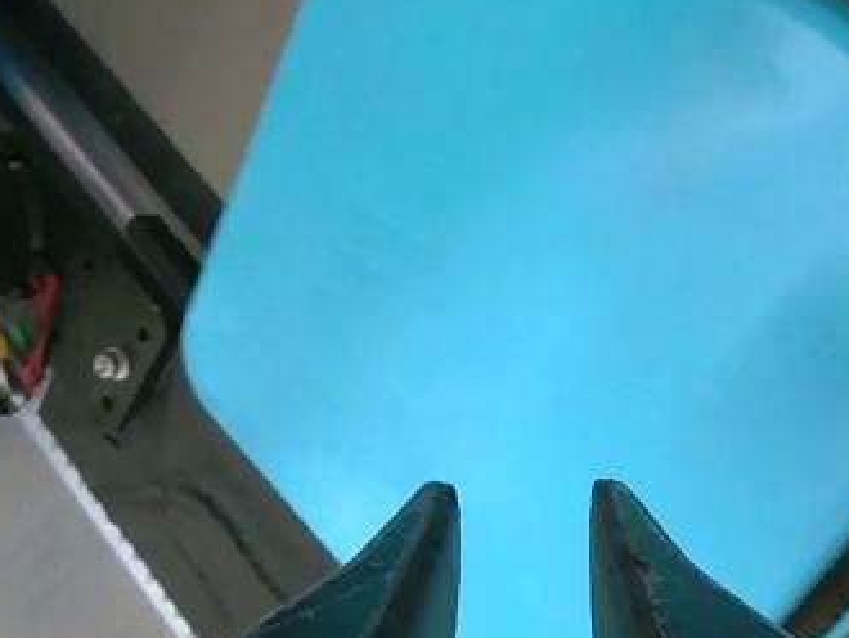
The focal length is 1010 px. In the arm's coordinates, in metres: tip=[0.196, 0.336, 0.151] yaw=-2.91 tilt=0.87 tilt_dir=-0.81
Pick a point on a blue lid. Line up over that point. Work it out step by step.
Blue lid: pixel (603, 201)
Where the gripper would land: (694, 422)
Error right in the image ≈ -0.022 m
Error up in the image ≈ 0.044 m
Image right, in the arm's axes = (cos(yaw), sin(yaw)) = (cos(-2.91), sin(-2.91)) = (-0.973, -0.230)
Image up, in the arm's axes = (-sin(yaw), cos(yaw)) = (0.230, -0.973)
Move = error right × image right + error up × image up = -0.022 × (-0.973, -0.230) + 0.044 × (0.230, -0.973) = (0.032, -0.038) m
Goal = tip + move = (0.196, 0.336) + (0.032, -0.038) = (0.228, 0.298) m
Length of the move = √(0.032² + (-0.038)²) = 0.050 m
Already lined up (within 0.02 m)? 0.050 ≥ 0.02, so no
